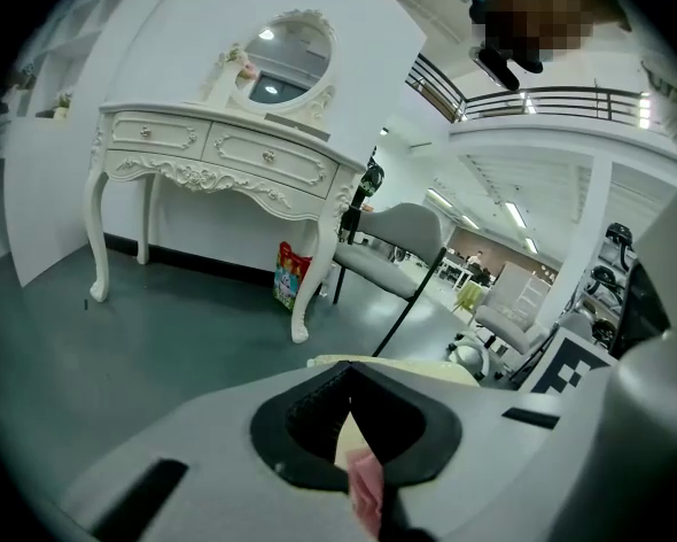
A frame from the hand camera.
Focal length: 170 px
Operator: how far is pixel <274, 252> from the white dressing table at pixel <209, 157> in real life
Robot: ~63.8 cm
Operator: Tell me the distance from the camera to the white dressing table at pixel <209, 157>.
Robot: Maybe 38.4 cm.
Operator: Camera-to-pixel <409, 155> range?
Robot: Roughly 362.5 cm from the viewpoint.
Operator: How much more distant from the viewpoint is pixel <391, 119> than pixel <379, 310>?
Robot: About 140.0 cm further away.
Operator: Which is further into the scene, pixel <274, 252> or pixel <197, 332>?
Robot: Pixel <274, 252> is the farther one.
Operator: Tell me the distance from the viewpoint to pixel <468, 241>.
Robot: The depth is 531.5 cm.
